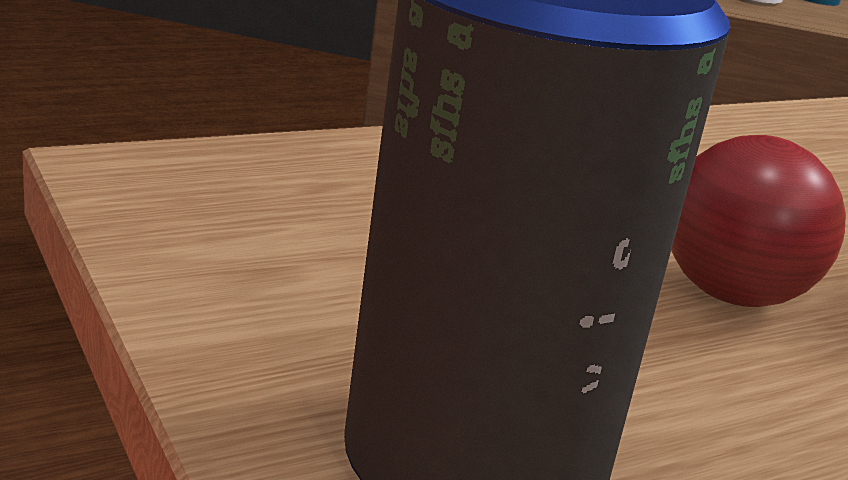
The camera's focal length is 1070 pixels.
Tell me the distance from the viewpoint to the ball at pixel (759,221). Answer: 32.7 cm
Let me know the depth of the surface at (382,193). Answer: 22.4 cm
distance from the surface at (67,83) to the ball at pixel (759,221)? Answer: 277.9 cm
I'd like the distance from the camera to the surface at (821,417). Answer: 30.7 cm
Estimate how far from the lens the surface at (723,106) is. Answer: 55.9 cm
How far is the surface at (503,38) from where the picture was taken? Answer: 18.9 cm
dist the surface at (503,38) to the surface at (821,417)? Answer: 17.7 cm
